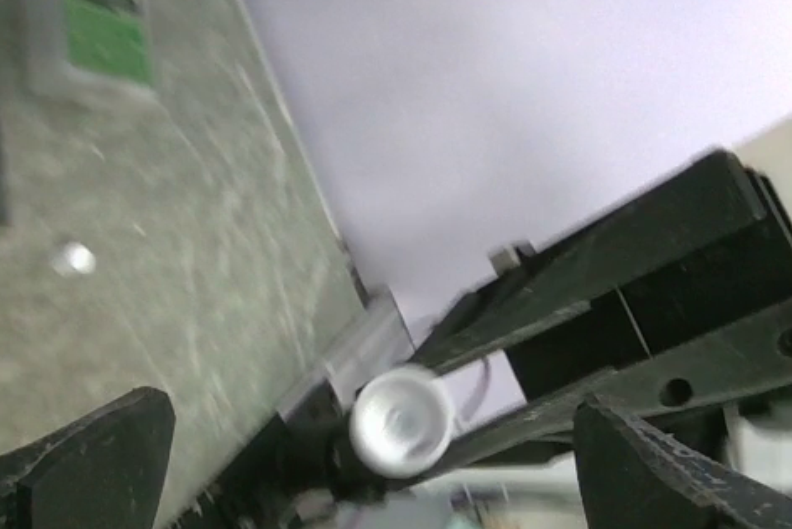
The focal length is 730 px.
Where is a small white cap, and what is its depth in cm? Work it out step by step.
Location: (405, 413)
Edges: (357, 398), (448, 444)
Apparent span = √((448 - 357)² + (444 - 398)²) = 102 px
Actual span ≈ 2.7 cm
Distance from the camera = focal length × actual span / apparent span = 730 × 2.7 / 102 = 19.3 cm
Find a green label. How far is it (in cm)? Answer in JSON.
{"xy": [108, 52], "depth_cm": 54.1}
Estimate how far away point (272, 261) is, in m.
0.74
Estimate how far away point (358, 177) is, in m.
0.86
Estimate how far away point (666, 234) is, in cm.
19.9
